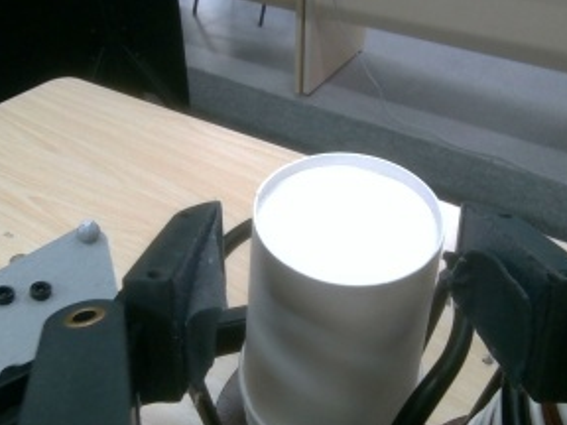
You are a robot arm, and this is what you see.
(1) Find the distance between pixel (x=475, y=107) and pixel (x=40, y=63).
[A] 28.6 inches
[B] 60.8 inches
Solution: [B]
(2) Say the depth of pixel (x=402, y=65).
[A] 168.4 inches
[B] 77.4 inches
[C] 366.3 inches
Solution: [B]
(3) Distance from camera to pixel (x=475, y=107): does it exceed 30 inches?
[A] Yes
[B] No
Solution: [A]
(4) the camera and pixel (x=526, y=219) more than 30 inches apart?
[A] Yes
[B] No
Solution: [A]
(5) Nearer to camera: pixel (x=247, y=146), or pixel (x=40, y=63)?
[A] pixel (x=247, y=146)
[B] pixel (x=40, y=63)
Solution: [A]
